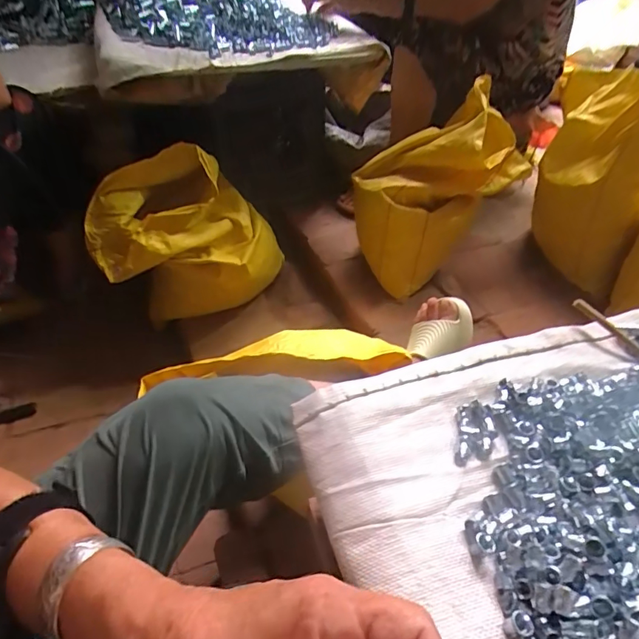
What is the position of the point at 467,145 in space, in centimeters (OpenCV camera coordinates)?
(30.8, -36.2, 96.1)

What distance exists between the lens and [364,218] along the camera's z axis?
1.09m

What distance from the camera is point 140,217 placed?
0.93m

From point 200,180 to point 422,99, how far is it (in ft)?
2.25

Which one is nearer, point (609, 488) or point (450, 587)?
point (450, 587)

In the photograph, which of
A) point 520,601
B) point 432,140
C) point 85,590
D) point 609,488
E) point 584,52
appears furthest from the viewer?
point 584,52

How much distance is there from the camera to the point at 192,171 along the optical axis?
936 mm

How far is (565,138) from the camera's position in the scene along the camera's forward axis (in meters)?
1.11

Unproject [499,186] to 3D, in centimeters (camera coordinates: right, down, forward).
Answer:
(41.6, -30.7, 106.7)

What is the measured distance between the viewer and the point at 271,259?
1047 mm

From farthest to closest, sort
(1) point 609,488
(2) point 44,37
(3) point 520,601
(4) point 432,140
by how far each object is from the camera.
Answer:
1. (2) point 44,37
2. (4) point 432,140
3. (1) point 609,488
4. (3) point 520,601

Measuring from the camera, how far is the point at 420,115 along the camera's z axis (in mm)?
1296

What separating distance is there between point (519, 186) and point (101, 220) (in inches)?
51.27

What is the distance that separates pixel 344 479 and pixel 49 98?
3.144 ft

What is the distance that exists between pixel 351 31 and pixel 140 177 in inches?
25.29

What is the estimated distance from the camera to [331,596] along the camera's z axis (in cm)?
20.0

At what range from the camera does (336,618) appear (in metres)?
0.19

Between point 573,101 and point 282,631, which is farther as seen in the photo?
point 573,101

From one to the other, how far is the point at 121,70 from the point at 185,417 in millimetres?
753

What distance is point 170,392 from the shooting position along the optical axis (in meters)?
0.43

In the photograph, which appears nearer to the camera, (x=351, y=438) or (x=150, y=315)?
(x=351, y=438)

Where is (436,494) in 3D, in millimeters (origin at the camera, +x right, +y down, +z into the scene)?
(75, 113, 297)

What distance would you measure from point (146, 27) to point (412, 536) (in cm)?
115.7
